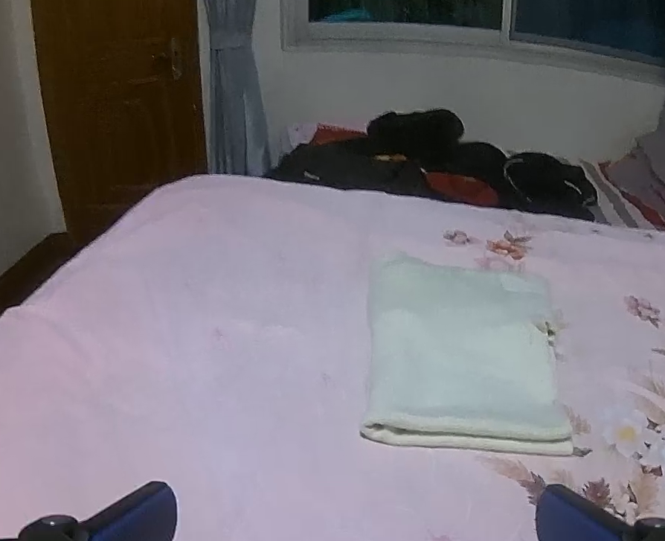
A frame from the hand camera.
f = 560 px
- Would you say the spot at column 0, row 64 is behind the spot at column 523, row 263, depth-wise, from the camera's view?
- yes
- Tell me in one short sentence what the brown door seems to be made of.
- The door seems to be made of wood.
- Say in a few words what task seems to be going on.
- Folding a towel
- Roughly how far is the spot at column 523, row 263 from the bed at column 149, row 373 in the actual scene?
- 0.49 m
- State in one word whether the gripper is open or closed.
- Open
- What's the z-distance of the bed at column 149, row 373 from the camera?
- 0.51 m
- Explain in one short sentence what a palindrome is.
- A palindrome is a word or phrase that reads the same forwards and backwards.
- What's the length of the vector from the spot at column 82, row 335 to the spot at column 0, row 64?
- 2.36 m
